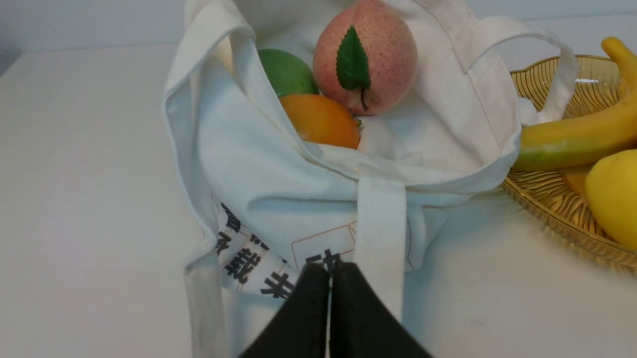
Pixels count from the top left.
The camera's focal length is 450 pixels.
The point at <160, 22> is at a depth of 53.0 cm.
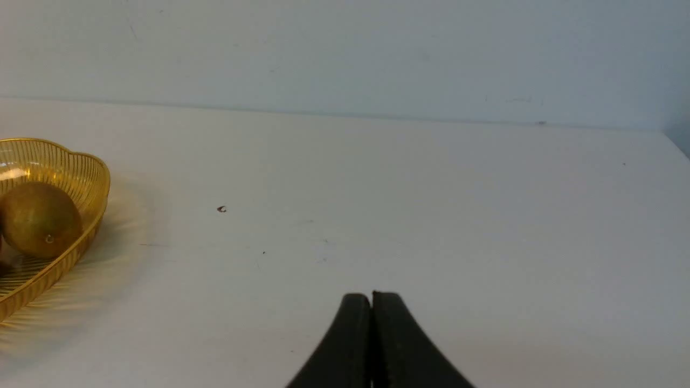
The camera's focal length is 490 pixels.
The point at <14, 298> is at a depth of 29.2 cm.
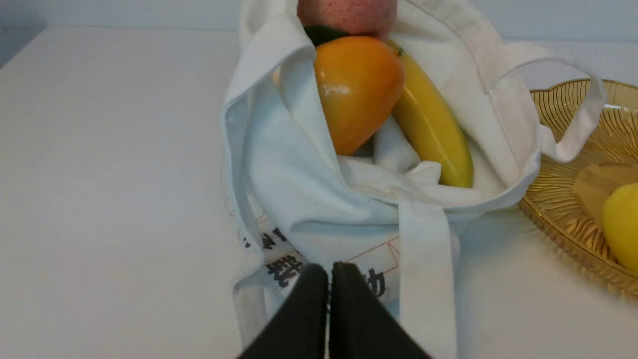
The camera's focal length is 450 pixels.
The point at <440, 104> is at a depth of 33.0 cm.
